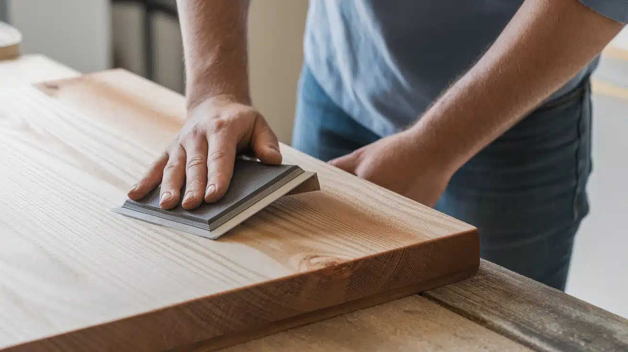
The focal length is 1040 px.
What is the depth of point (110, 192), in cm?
89.6
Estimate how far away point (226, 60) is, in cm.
108.6
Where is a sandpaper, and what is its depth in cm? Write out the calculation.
Position in the image: (233, 202)
Edge pixels: (115, 211), (314, 176)
Size in pixels = √((314 − 115)² + (211 − 176)²) = 202 px
Real size ≈ 16.7 cm
Distance from the camera = focal length × real size ÷ size in pixels = 1040 × 16.7 ÷ 202 = 86.0 cm
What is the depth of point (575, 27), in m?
0.937
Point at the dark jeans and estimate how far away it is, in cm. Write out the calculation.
Position in the image: (493, 179)
Edge pixels: (297, 116), (587, 209)
Size in pixels = √((587 − 297)² + (209 − 116)²) = 305 px
Real size ≈ 34.8 cm
Distance from the camera = focal length × real size ÷ size in pixels = 1040 × 34.8 ÷ 305 = 118.7 cm
